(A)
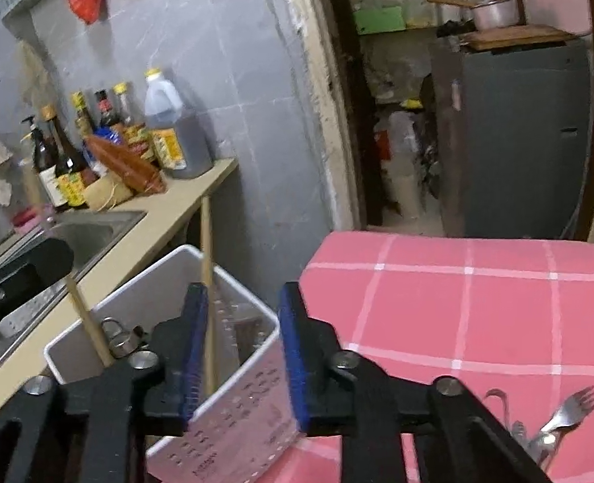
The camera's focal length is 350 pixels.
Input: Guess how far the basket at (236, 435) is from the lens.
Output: 7.3 in.
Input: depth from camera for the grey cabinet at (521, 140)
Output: 35.7 in.
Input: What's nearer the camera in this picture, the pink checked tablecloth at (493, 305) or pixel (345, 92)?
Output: The pink checked tablecloth at (493, 305).
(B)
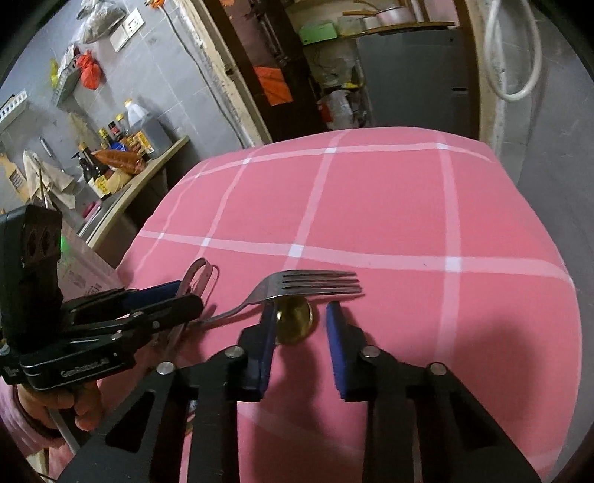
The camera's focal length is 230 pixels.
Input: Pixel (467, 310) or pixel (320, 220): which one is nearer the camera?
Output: Pixel (467, 310).
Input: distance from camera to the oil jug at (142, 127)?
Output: 20.6 in.
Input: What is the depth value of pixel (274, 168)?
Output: 8.3 in.
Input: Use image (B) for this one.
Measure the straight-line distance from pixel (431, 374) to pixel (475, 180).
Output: 5.2 in.
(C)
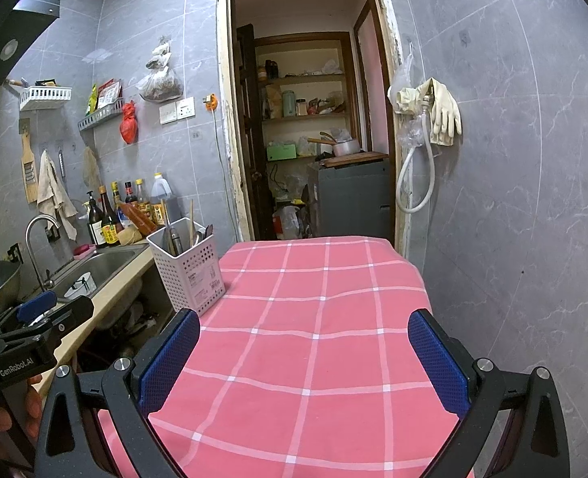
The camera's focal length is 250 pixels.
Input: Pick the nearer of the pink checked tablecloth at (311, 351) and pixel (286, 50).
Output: The pink checked tablecloth at (311, 351).
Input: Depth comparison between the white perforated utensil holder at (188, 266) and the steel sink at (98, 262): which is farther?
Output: The steel sink.
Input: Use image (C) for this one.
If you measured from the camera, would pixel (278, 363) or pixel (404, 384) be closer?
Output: Pixel (404, 384).
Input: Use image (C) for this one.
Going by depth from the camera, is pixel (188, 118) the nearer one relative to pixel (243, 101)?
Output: Yep.
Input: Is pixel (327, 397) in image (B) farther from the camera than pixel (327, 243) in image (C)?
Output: Nope.
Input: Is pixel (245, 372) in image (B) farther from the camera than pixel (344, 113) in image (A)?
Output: Nope.
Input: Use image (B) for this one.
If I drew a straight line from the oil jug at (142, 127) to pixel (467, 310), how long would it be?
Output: 33.0 in.
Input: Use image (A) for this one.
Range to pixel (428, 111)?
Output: 60.6 in.
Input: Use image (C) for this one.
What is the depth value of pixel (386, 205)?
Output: 55.3 in.
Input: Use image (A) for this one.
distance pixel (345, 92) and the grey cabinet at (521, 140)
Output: 24.6 in.
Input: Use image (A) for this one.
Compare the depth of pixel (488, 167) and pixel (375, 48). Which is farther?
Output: Pixel (375, 48).
